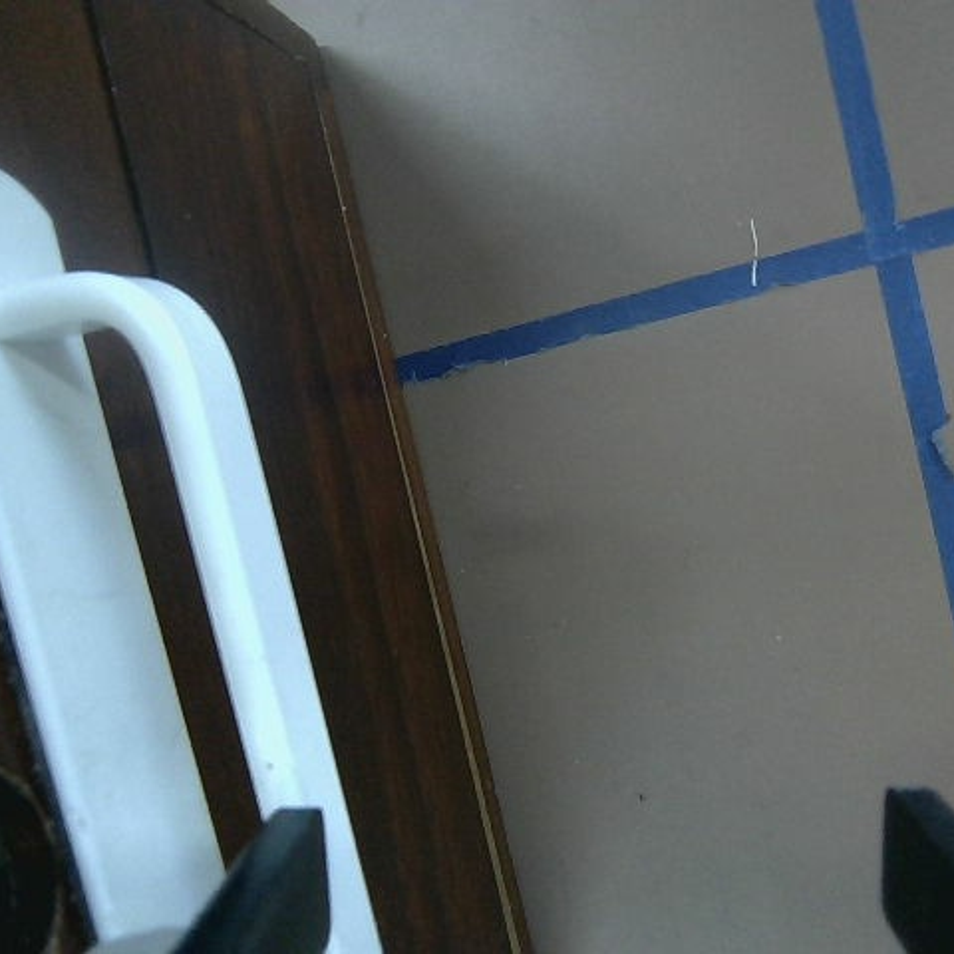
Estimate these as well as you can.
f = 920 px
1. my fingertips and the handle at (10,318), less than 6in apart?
yes
